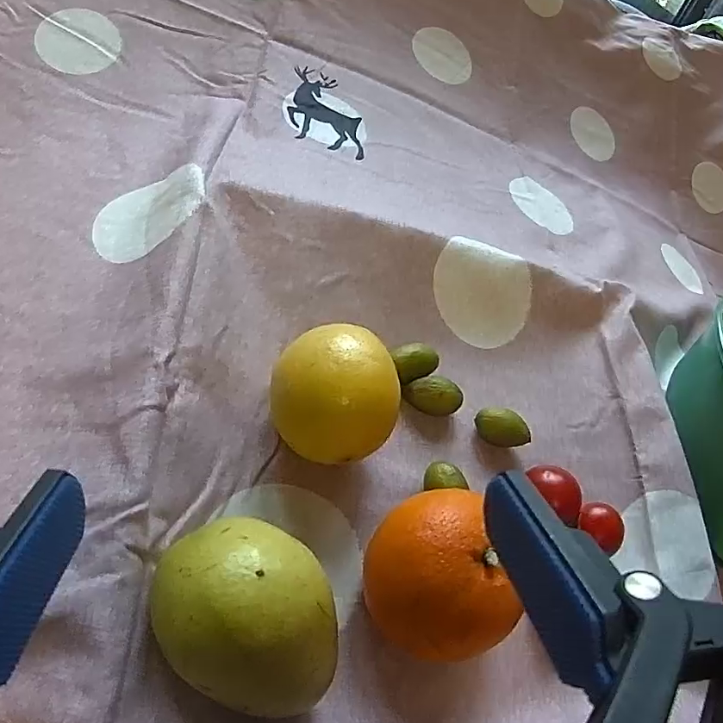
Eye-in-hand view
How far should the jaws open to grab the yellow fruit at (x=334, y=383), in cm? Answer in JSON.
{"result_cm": 4.9}
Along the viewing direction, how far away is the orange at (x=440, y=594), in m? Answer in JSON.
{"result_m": 0.145}
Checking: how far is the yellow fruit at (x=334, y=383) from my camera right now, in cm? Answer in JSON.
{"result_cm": 18.7}
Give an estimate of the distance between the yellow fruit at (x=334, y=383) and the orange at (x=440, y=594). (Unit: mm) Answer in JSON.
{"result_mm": 82}
